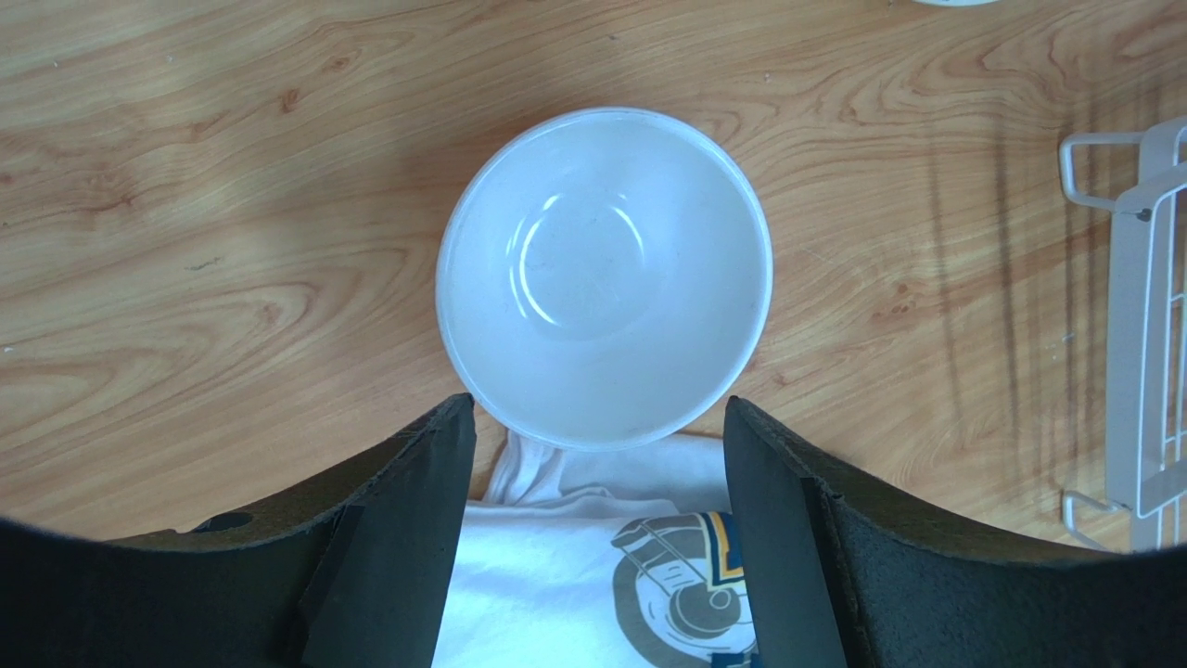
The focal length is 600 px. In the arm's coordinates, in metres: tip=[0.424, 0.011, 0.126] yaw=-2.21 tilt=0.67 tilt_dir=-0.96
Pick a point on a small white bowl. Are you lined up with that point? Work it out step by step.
Small white bowl: at (602, 272)
Going straight down, the gripper lands at: (544, 333)
Offset right in the image ≈ 0.026 m
Offset up in the image ≈ 0.022 m
Image right, in the arm's axes = (cos(yaw), sin(yaw)) = (cos(-2.21), sin(-2.21)) = (-0.597, -0.803)
Image up, in the arm's axes = (-sin(yaw), cos(yaw)) = (0.803, -0.597)
Move = offset right · image right + offset up · image up = 0.026 · (-0.597, -0.803) + 0.022 · (0.803, -0.597) = (0.002, -0.034) m
New position = tip + move = (0.424, 0.011) + (0.002, -0.034) = (0.426, -0.023) m
Length of the move = √(0.002² + (-0.034)²) = 0.034 m
Lined up (within 0.02 m)? 0.034 ≥ 0.02, so no
